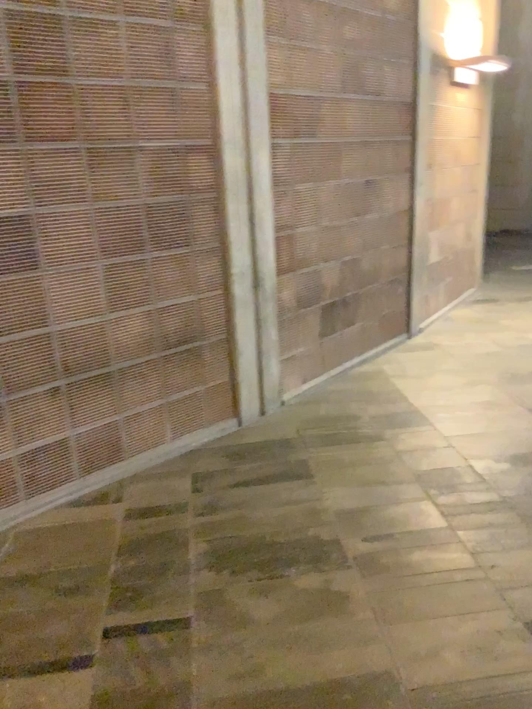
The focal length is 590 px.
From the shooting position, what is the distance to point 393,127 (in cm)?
414

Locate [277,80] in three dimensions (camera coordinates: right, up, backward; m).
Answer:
(0.07, 1.42, -3.15)

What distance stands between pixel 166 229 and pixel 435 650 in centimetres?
208

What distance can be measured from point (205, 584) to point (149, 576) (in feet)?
0.73

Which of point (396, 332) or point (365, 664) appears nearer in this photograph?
point (365, 664)

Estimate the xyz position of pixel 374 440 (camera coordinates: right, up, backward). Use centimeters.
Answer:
(59, -51, -319)

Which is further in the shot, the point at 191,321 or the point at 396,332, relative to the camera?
the point at 396,332

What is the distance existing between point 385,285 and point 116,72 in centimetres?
256

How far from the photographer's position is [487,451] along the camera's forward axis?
117 inches

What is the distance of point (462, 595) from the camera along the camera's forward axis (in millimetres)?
2031

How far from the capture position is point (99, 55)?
2.46 meters

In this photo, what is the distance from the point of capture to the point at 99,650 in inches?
74.0

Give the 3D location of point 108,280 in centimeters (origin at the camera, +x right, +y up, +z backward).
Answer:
(-72, 31, -271)

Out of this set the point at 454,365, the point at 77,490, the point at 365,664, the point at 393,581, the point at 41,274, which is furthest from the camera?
the point at 454,365

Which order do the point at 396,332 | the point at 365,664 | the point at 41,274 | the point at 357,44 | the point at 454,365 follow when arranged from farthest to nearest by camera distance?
the point at 396,332, the point at 454,365, the point at 357,44, the point at 41,274, the point at 365,664

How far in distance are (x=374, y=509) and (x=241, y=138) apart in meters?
1.93

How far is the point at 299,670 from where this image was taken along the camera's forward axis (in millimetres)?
1775

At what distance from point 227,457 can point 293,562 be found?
92 cm

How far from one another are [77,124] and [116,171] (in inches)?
9.8

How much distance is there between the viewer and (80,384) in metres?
2.72

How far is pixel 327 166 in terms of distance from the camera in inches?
142

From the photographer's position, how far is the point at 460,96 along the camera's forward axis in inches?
196

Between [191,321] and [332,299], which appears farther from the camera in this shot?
[332,299]
